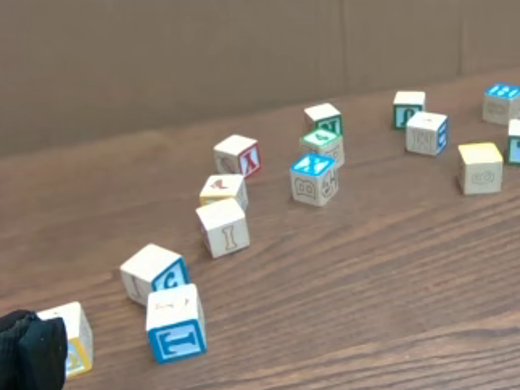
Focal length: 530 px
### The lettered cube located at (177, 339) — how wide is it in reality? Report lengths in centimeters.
3.3

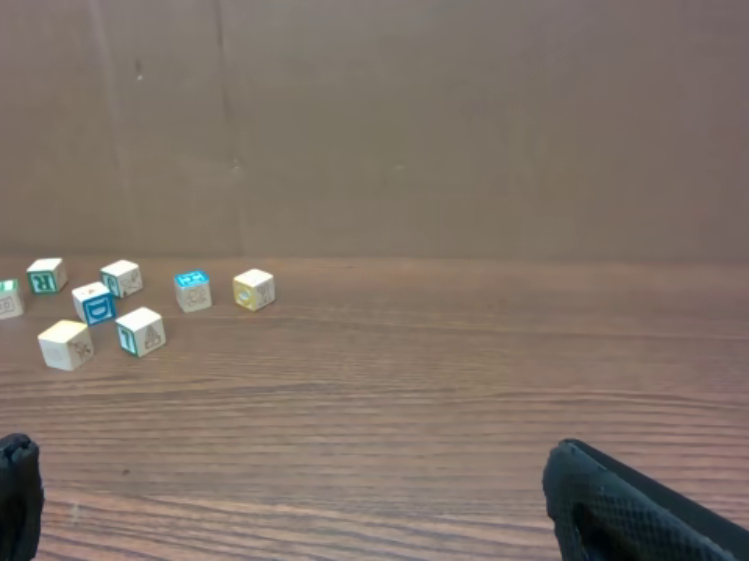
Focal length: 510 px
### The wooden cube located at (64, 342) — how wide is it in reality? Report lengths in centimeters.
4.1

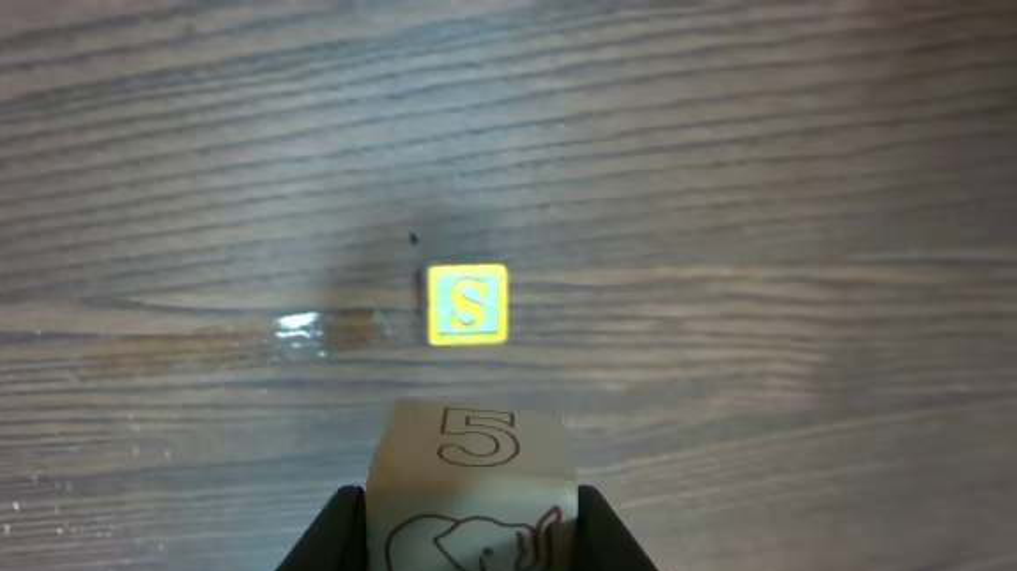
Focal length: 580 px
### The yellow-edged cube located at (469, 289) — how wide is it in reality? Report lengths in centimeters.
3.0

